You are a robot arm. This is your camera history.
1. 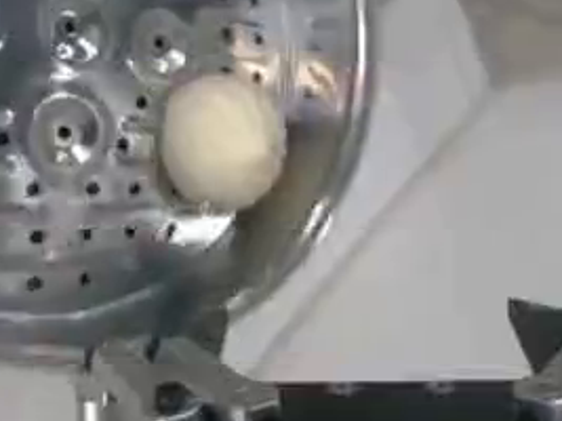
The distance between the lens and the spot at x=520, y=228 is 24.1 inches.
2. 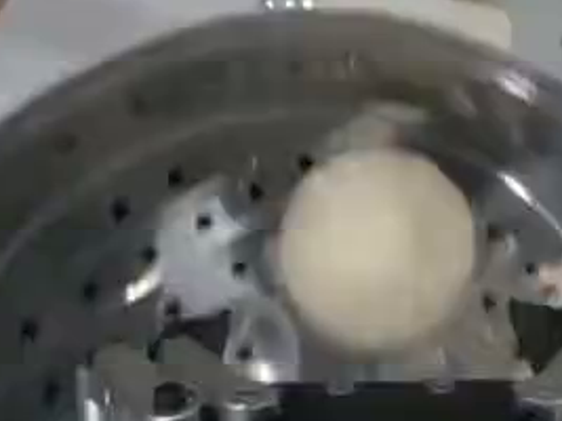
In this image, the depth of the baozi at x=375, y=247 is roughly 9.1 inches.
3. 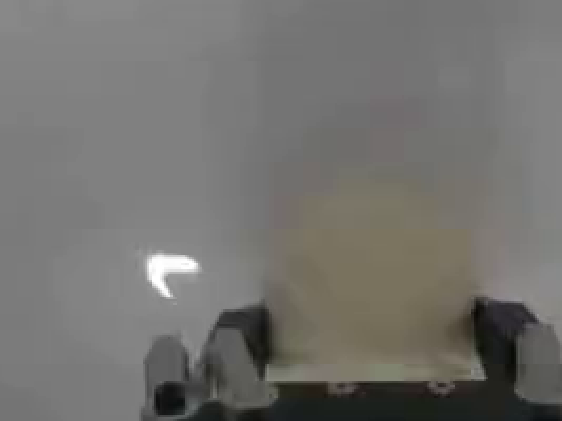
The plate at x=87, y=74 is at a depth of 8.6 inches.
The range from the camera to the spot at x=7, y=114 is 8.6 inches.
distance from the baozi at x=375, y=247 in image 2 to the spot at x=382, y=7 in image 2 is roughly 3.7 inches
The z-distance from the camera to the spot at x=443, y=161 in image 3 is 9.0 inches.
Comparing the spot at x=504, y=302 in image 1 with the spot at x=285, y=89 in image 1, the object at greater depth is the spot at x=504, y=302 in image 1.
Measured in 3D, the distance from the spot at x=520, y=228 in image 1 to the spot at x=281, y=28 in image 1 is 12.8 inches.
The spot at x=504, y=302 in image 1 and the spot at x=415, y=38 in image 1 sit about 12.6 inches from each other.
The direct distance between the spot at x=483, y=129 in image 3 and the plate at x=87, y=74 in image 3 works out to 5.1 inches.
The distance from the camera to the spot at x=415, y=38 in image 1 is 28.9 inches.
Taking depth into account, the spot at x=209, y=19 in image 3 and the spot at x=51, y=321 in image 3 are 4.4 inches apart.
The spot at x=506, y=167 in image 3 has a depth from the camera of 9.1 inches.
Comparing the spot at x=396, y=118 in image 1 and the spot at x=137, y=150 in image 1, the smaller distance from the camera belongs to the spot at x=137, y=150 in image 1.
